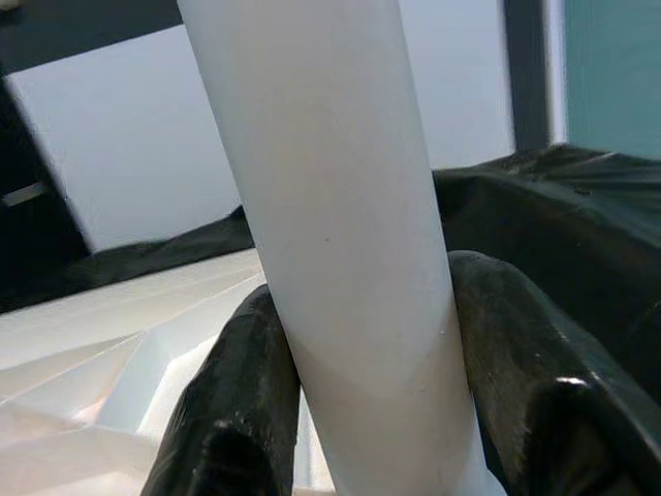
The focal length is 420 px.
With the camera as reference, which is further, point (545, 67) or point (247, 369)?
point (545, 67)

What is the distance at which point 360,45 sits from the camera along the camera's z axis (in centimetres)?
6.4

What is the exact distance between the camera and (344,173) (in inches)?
2.56

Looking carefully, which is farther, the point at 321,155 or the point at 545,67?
the point at 545,67

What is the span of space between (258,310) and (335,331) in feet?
0.05

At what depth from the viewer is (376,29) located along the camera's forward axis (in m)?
0.07

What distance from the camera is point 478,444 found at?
8.1 centimetres

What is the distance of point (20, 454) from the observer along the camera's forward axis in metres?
0.23

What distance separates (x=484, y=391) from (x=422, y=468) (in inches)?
0.82

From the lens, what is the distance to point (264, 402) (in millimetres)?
61

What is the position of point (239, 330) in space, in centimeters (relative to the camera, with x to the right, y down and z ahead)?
(-1.6, 1.5, 7.1)

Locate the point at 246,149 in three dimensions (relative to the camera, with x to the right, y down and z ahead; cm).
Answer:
(-1.4, -1.5, 6.9)

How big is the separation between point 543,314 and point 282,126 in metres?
0.05

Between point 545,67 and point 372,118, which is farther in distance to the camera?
point 545,67

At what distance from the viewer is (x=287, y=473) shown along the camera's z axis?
0.220ft

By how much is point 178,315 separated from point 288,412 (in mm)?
292

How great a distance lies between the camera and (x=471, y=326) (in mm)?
72

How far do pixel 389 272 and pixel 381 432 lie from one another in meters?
0.03

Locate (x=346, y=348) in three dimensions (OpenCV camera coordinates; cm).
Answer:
(0.3, 1.8, 7.1)

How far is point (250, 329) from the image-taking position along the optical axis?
0.07 m
